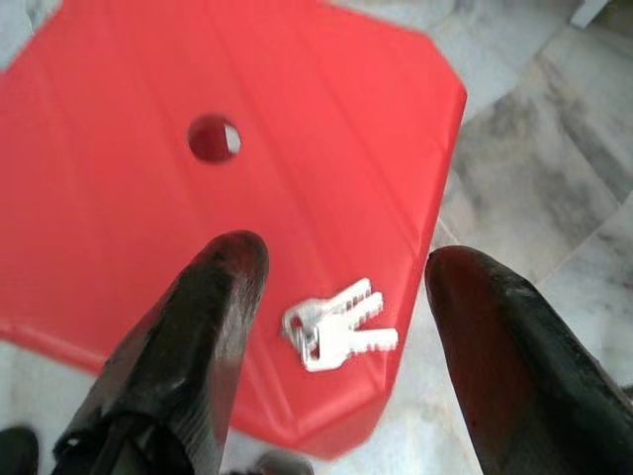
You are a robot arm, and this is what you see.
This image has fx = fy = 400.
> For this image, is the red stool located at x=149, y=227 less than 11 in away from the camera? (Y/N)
Y
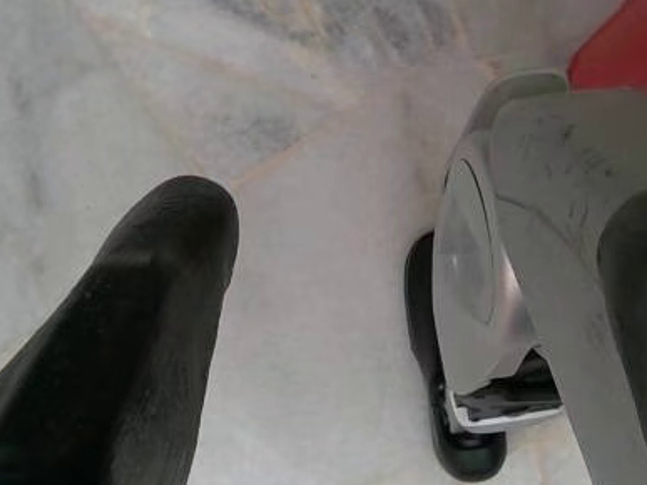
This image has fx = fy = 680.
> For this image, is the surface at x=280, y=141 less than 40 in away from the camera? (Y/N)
Y
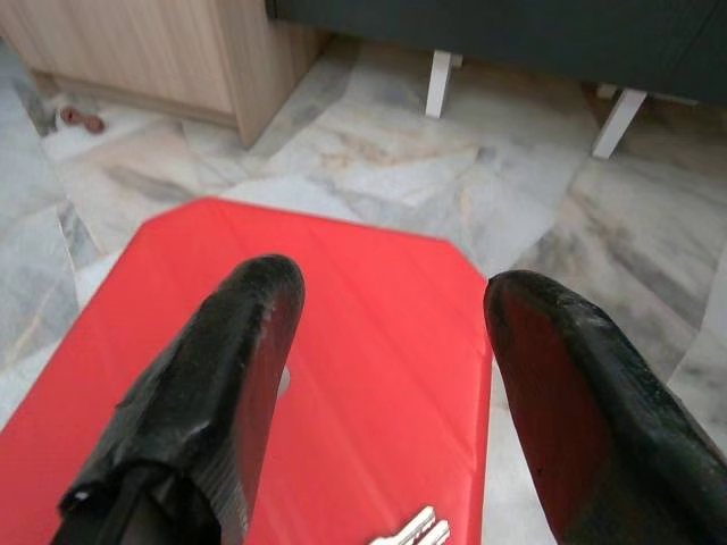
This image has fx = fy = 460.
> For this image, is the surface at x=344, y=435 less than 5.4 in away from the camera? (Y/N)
N
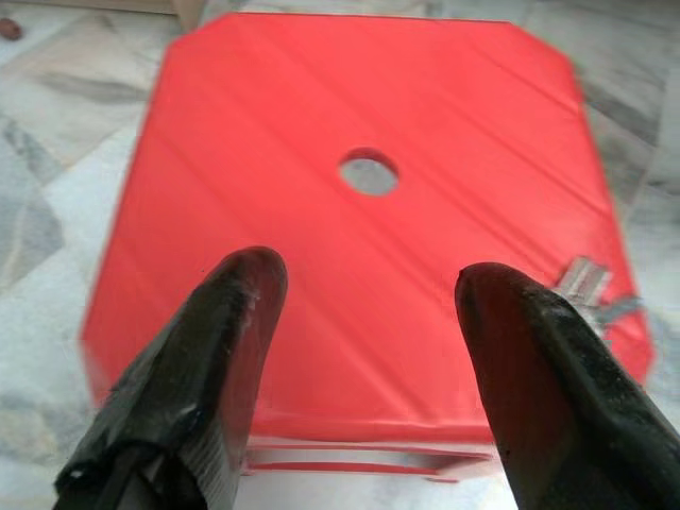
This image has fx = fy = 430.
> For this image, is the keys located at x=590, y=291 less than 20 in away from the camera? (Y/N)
Y
